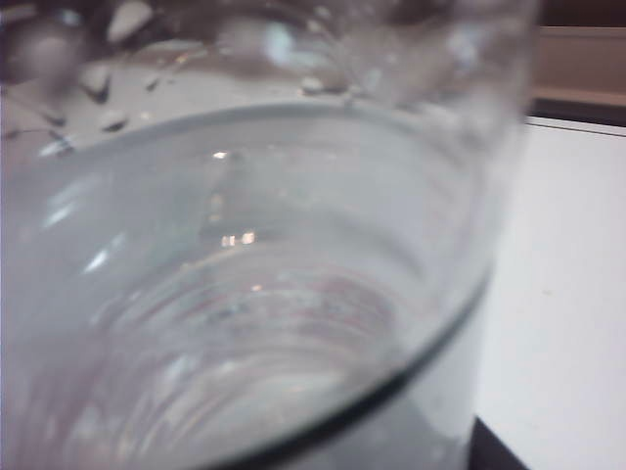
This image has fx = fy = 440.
The z-distance from the camera to the point at x=586, y=50 is 41 cm.
Straight-line distance, the point at x=490, y=408 to the point at x=480, y=261: 10 cm.
Behind the point at x=530, y=434, at a greater camera distance, sits the point at x=413, y=286, by 8 cm.
